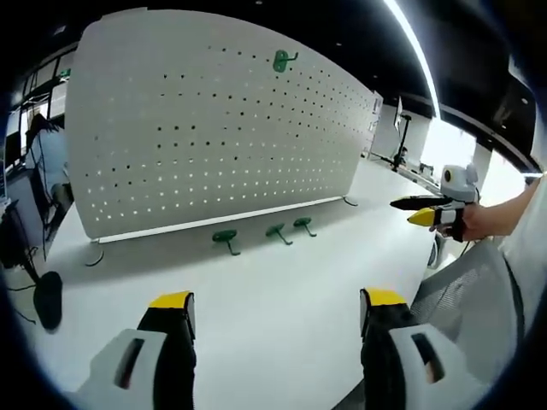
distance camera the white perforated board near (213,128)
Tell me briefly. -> The white perforated board near (213,128) has a depth from the camera of 24.6 cm.
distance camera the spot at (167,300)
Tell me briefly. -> The spot at (167,300) has a depth from the camera of 8.1 cm.
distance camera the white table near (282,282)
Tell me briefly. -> The white table near (282,282) has a depth from the camera of 24.7 cm.
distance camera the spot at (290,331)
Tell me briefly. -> The spot at (290,331) has a depth from the camera of 17.9 cm.
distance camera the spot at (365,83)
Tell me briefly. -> The spot at (365,83) has a depth from the camera of 334.1 cm.
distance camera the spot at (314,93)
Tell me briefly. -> The spot at (314,93) has a depth from the camera of 31.1 cm.
